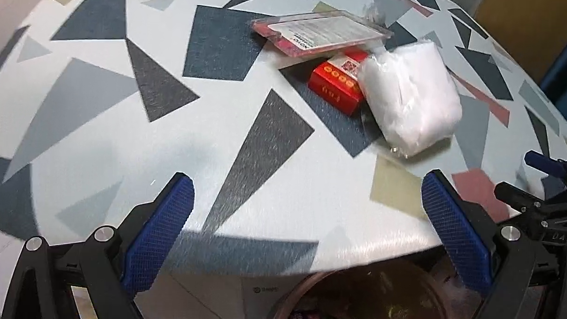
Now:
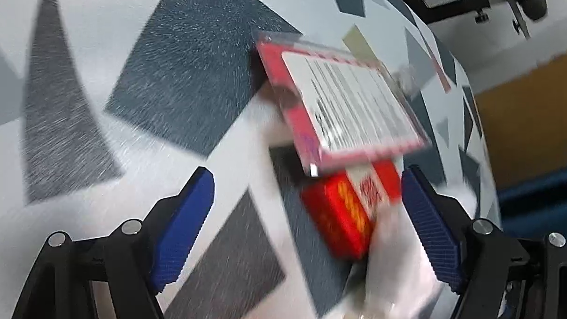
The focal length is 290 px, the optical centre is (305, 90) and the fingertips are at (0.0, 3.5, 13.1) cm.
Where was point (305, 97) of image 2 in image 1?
[284, 35]
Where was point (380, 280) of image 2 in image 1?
[380, 112]
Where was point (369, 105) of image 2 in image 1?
[336, 30]
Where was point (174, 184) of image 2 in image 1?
[228, 94]
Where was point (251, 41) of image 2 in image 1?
[250, 29]
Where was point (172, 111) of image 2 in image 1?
[217, 68]
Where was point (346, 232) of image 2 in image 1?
[342, 90]
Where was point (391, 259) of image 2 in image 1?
[371, 87]
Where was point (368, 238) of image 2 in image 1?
[359, 90]
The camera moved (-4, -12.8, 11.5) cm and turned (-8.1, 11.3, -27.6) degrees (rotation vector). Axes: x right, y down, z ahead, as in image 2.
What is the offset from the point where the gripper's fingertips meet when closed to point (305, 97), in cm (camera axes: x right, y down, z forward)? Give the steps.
Same point in image 1: (284, 35)
Lens distortion: small
With the camera's turn undone = (284, 35) rotated by (8.1, -11.3, 27.6) degrees = (266, -27)
Disparity in y = -27 - 97 = -124 px
Pixels from centre = -27 - 90 = -117 px
Depth = (focal length * move down - pixels from centre * move ahead) / disparity = (290 * (-12.8) - (-117) * 11.5) / (-124) = (-3712 - (-1345.5)) / (-124) = -2366.5 / (-124) = 19.1 cm
Right of the camera = (x - centre x) * depth / focal length = (305 - 305) * 19.1 / 290 = 0.0 cm
Down from the camera = (y - centre y) * depth / focal length = (97 - 90) * 19.1 / 290 = 0.5 cm
Offset = (right, down, depth) - fingertips = (0.0, 0.5, 19.1) - (0.0, 3.5, 13.1) = (0.0, -3.0, 6.0) cm
Would closing now pinch that exact spot? no
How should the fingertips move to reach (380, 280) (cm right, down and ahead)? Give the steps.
Same point in image 1: (380, 112)
Lens distortion: too large to triangulate
Depth by eye: about 15.5 cm
Right of the camera: about 4.9 cm
Down from the camera: about 12.4 cm
Offset = (right, down, depth) - fingertips = (4.9, 12.4, 15.5) - (0.0, 3.5, 13.1) = (4.9, 8.9, 2.4) cm
Would closing now pinch that exact spot? no
